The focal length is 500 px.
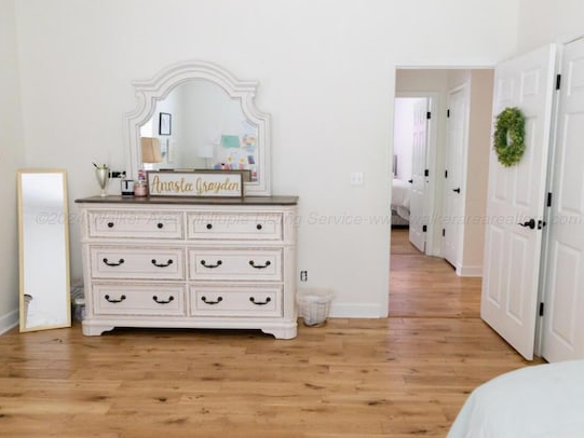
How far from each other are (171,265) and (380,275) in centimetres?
165

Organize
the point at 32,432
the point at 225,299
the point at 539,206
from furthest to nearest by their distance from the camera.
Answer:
the point at 225,299 → the point at 539,206 → the point at 32,432

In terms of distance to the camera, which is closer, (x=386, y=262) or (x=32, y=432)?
(x=32, y=432)

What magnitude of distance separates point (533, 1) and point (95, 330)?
391 cm

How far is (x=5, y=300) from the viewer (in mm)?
3708

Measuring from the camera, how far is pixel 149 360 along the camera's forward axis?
329cm

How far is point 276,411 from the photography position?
8.64 ft

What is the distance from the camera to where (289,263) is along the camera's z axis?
3.55 meters

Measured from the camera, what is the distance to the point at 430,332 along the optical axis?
3.74 meters

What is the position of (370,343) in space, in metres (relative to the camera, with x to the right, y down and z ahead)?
(0.56, 0.88, 3.54)

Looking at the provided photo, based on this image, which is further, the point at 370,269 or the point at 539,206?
the point at 370,269

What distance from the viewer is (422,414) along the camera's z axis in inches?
102

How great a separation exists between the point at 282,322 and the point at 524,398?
91.5 inches

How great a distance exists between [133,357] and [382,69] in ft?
9.01

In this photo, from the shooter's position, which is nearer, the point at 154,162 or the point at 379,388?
the point at 379,388

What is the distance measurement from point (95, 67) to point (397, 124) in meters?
6.42

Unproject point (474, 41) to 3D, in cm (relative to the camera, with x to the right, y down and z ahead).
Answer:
(139, -135, 377)

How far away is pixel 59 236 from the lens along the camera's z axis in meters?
3.91

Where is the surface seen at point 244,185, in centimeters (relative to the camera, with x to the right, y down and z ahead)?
(-37, -26, 390)

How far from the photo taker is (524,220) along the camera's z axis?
3.25 metres

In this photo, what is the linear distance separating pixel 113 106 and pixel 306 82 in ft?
4.98

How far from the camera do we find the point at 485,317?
393 centimetres

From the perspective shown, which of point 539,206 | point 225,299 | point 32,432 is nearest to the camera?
point 32,432
